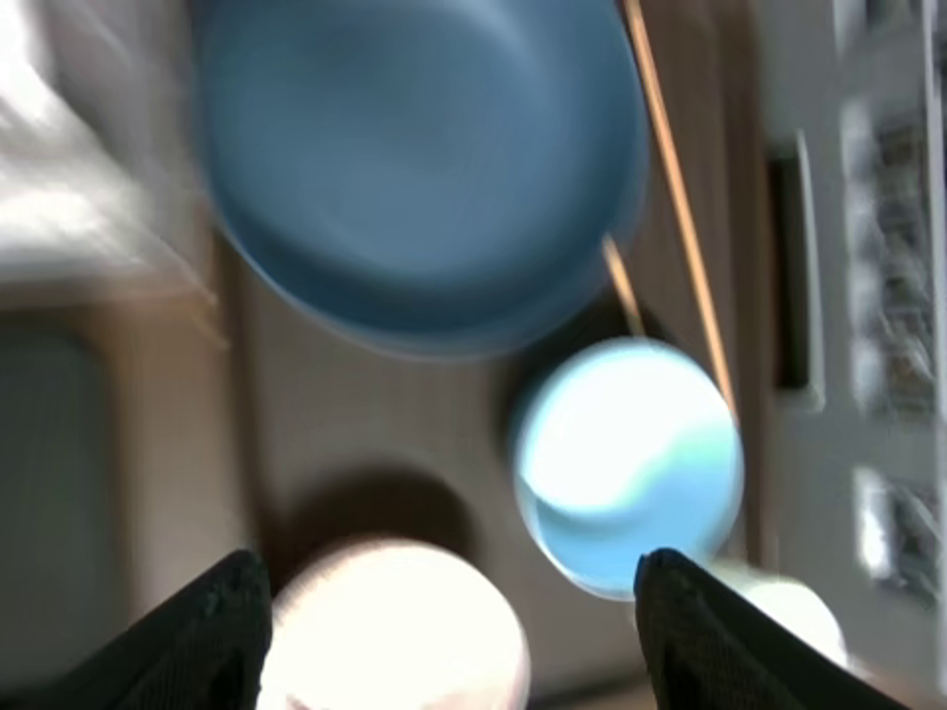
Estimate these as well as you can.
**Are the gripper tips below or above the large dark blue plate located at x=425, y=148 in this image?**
In the image, the gripper tips are below the large dark blue plate located at x=425, y=148.

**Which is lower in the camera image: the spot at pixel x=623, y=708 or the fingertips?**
In the camera image, the spot at pixel x=623, y=708 appears lower than the fingertips.

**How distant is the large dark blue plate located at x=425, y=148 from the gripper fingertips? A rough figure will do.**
The fingertips are 10 inches from the large dark blue plate located at x=425, y=148.

